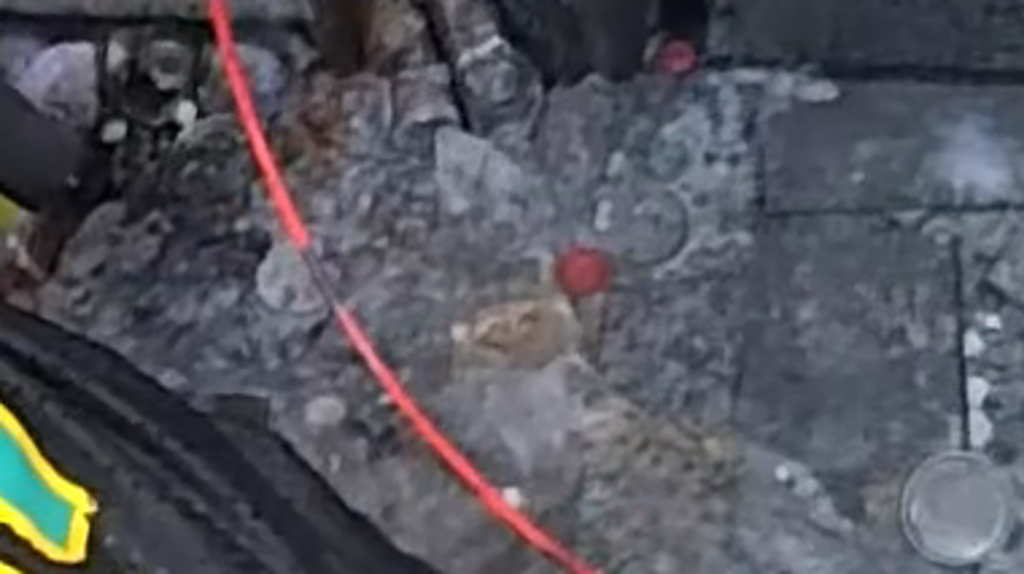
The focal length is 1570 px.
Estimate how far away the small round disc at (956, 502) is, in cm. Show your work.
Opposite edges: (956, 449), (956, 569)
Physical size: about 10.3 cm
Size in the image = 569 - 449 = 120 px
Distance from the camera = focal length * physical size / size in the image = 1570 * 10.3 / 120 = 134.8 cm
